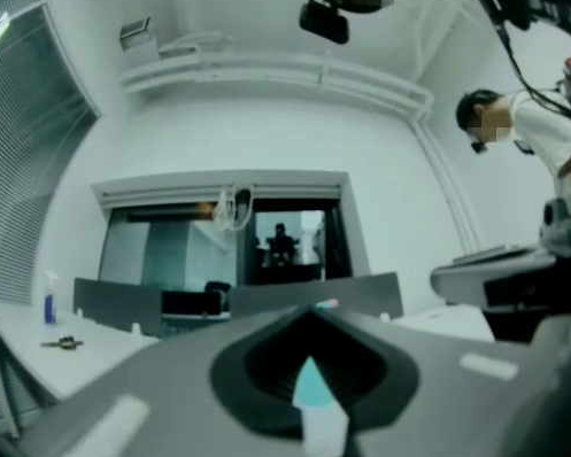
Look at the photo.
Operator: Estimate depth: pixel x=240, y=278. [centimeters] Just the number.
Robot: 111.0
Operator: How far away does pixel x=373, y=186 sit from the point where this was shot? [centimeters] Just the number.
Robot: 118.7
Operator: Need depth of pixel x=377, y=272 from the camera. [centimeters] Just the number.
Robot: 94.1
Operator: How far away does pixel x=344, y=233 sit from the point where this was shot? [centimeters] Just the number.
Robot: 129.0
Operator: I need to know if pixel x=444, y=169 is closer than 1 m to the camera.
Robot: No.
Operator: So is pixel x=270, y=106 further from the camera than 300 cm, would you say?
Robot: No.
